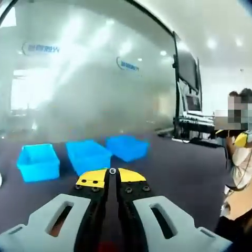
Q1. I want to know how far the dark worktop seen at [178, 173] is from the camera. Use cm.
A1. 31.2 centimetres

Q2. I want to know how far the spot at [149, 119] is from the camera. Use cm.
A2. 103.9 centimetres

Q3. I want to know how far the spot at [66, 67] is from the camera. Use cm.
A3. 49.3 centimetres

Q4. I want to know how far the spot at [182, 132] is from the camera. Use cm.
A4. 71.4 centimetres

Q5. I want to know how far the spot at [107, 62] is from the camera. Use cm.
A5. 65.9 centimetres

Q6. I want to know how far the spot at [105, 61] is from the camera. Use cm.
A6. 64.7 centimetres

